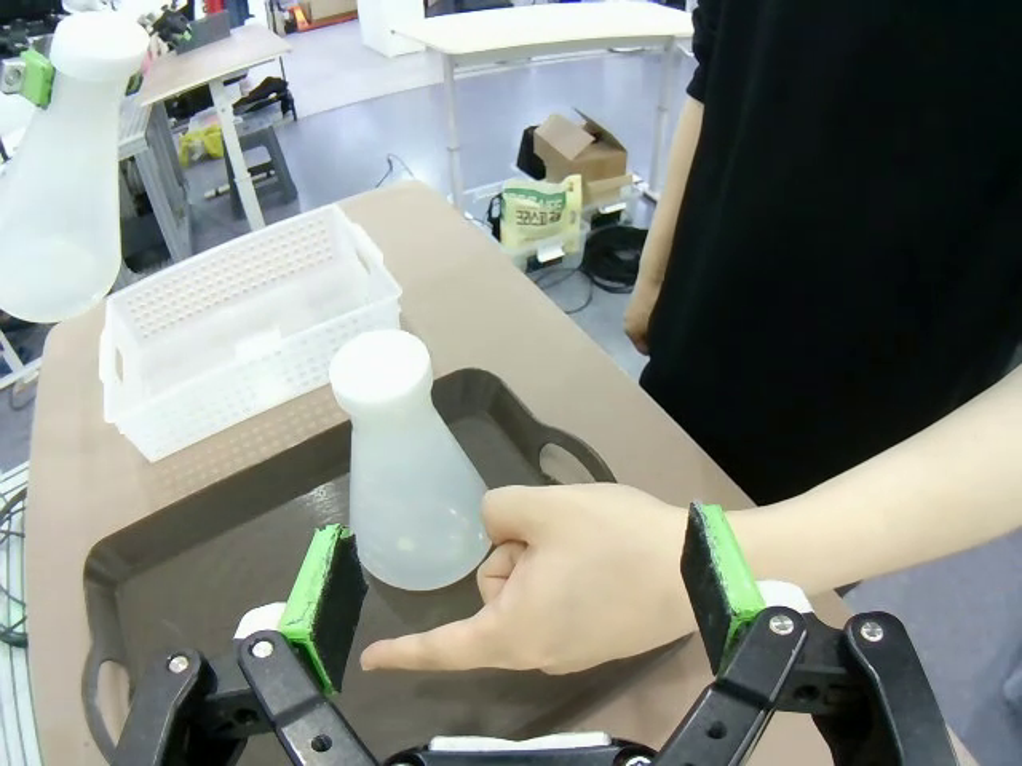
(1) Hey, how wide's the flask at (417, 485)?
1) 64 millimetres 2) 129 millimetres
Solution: 1
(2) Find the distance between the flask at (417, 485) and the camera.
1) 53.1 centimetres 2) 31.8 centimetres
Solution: 2
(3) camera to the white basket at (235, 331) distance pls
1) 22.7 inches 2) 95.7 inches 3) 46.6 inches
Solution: 1
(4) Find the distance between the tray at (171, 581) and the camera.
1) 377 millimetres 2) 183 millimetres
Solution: 1
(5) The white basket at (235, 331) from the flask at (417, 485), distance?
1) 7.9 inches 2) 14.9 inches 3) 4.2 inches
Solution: 2
